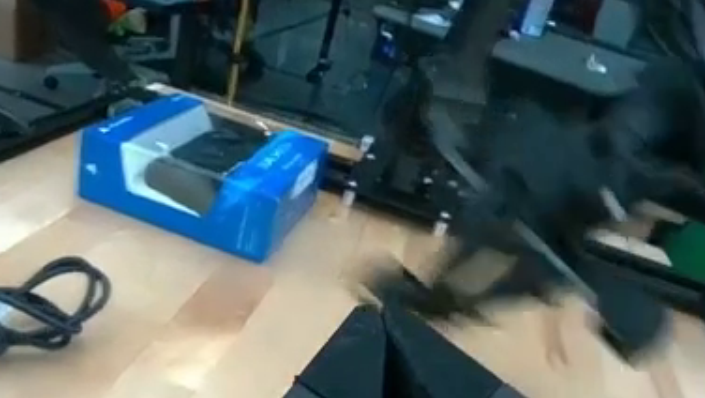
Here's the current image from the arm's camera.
Query: Could you check which is nearer to the camera, pixel (413, 168) or pixel (6, 27)?
Result: pixel (413, 168)
Query: How much further away from here is pixel (6, 91) than pixel (229, 353) (m)?
Result: 2.49m
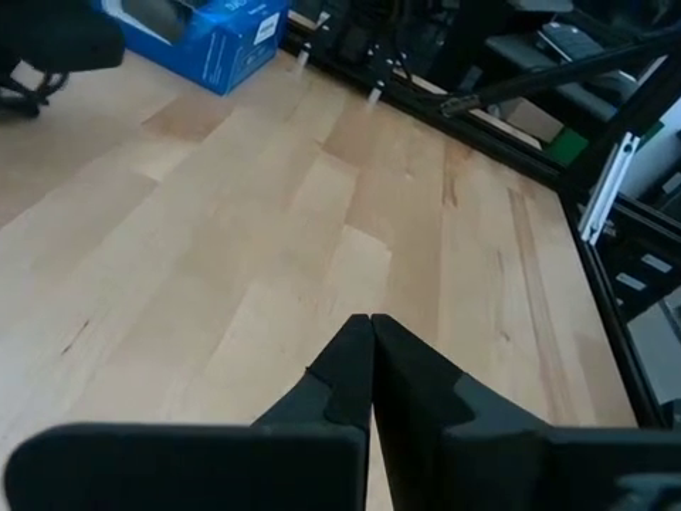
Query: Could you check which is nearer to the camera, pixel (129, 257) or pixel (585, 51)?
Result: pixel (129, 257)
Query: How much further away from here is pixel (539, 154) than pixel (104, 165) (m)?
Result: 0.37m
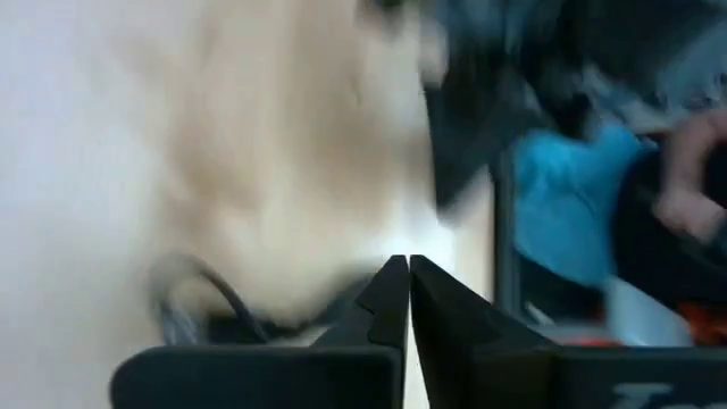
Query: Could you check which is nearer to the camera, pixel (289, 98) or pixel (13, 247)?
Result: pixel (13, 247)
Query: How much further away from here is pixel (694, 100) than pixel (69, 292) (m)?
Result: 0.02m
